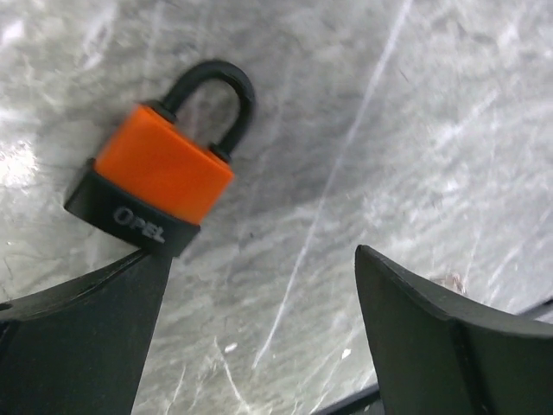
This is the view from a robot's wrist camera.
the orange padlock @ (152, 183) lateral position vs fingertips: Left by 3.7 centimeters.
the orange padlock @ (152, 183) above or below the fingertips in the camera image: Above.
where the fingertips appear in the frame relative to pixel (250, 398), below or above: Above.
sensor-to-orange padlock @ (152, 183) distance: 11.7 centimeters.
